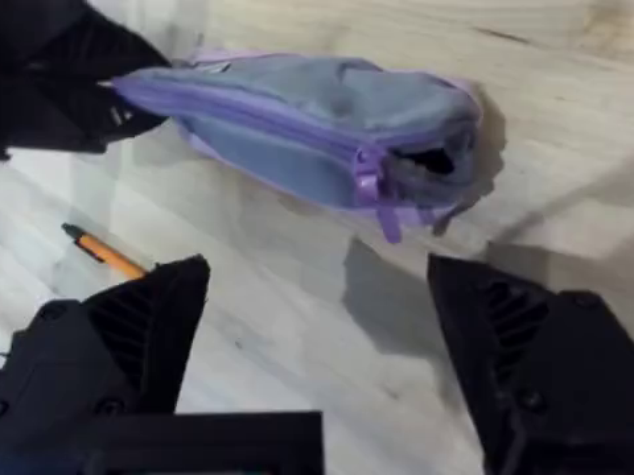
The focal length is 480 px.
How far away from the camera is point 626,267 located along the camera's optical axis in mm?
230

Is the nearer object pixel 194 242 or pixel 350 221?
pixel 350 221

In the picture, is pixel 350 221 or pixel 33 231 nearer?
pixel 350 221

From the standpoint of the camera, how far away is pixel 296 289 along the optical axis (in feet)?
1.08

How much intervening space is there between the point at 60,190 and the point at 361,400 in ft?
1.15

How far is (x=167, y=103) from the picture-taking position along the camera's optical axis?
9.82 inches

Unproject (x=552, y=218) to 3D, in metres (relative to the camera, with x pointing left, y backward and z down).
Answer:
(-0.119, -0.245, -0.010)

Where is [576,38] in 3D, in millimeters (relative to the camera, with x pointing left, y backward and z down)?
(-127, -235, -97)

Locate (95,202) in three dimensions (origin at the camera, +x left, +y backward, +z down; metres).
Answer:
(0.200, -0.436, -0.032)

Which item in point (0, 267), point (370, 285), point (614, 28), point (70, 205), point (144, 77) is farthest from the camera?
point (0, 267)

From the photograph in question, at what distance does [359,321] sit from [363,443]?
0.08 metres

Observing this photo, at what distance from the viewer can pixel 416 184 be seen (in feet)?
0.68

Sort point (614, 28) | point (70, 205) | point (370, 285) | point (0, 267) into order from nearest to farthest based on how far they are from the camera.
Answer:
point (614, 28)
point (370, 285)
point (70, 205)
point (0, 267)

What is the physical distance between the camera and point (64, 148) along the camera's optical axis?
0.913ft

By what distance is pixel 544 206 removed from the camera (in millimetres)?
246

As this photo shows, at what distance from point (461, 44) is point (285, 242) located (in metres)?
0.16

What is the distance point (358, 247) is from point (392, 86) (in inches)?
4.26

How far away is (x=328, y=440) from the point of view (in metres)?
0.32

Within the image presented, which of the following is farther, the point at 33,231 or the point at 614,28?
the point at 33,231

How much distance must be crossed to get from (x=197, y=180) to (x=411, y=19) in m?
0.19

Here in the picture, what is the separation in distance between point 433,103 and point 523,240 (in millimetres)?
93

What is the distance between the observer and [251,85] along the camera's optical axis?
225 millimetres

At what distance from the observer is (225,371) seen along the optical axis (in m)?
0.36
